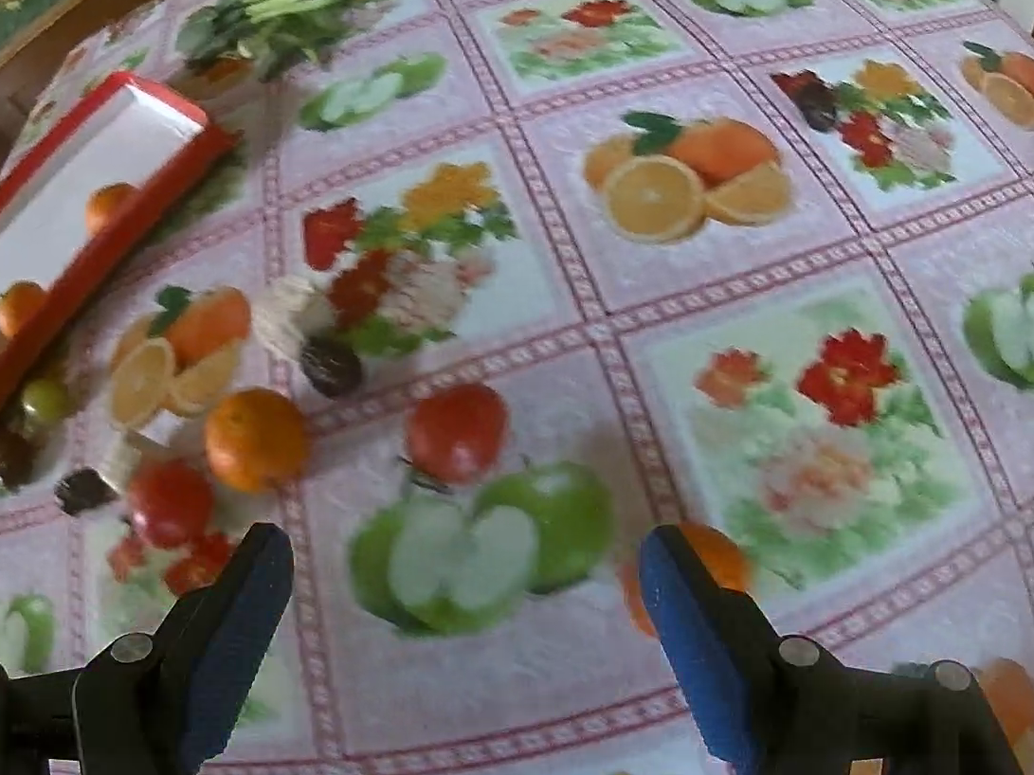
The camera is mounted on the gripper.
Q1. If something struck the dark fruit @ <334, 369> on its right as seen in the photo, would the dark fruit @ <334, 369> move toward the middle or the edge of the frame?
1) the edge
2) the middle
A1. 1

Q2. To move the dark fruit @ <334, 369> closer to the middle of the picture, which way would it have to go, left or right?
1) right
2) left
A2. 1

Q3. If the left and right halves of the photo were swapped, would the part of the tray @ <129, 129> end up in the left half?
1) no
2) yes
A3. 1

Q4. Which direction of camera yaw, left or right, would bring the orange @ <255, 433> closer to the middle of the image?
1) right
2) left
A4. 2

